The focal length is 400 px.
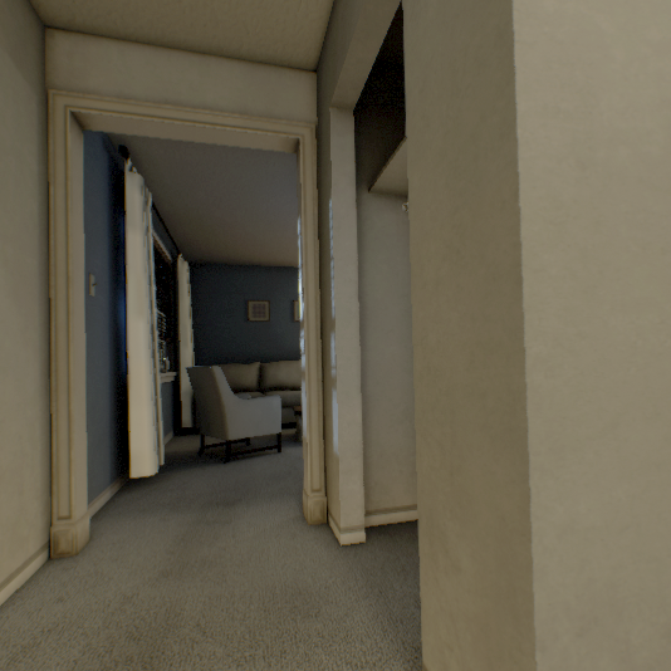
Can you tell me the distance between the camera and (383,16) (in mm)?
1511

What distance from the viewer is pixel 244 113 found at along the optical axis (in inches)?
88.5

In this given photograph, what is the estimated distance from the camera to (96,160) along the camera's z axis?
2701 mm

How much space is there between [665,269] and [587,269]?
0.57ft

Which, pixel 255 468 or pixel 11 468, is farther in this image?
pixel 255 468

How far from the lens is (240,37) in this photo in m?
2.12

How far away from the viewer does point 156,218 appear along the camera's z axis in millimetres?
4524

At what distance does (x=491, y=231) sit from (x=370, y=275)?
147 cm

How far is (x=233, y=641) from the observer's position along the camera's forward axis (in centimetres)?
122

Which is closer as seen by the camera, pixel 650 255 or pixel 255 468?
pixel 650 255

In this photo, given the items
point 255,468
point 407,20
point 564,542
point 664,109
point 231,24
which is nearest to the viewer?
point 564,542

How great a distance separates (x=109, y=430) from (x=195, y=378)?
1203 mm

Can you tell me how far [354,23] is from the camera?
1.58 metres

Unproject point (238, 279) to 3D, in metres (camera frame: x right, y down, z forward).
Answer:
(-1.54, -0.87, 6.55)

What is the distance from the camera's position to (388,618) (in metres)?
1.28

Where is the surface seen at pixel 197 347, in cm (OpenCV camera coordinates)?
(-212, 21, 633)

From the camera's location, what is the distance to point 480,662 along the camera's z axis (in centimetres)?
73

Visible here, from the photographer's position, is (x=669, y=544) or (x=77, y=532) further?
(x=77, y=532)

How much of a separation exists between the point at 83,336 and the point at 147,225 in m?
1.48

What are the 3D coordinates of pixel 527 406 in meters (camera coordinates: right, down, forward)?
(0.30, 0.11, 0.62)

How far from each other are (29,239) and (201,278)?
469cm

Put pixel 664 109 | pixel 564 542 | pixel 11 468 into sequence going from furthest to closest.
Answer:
pixel 11 468 > pixel 664 109 > pixel 564 542

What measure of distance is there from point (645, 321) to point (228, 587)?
1.63m
